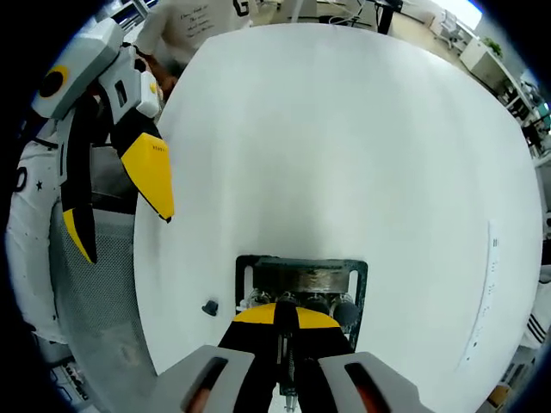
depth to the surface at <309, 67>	0.212 m.
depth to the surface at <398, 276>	0.171 m.
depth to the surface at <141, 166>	0.071 m.
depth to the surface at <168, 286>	0.198 m.
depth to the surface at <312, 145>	0.197 m.
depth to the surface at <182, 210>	0.206 m.
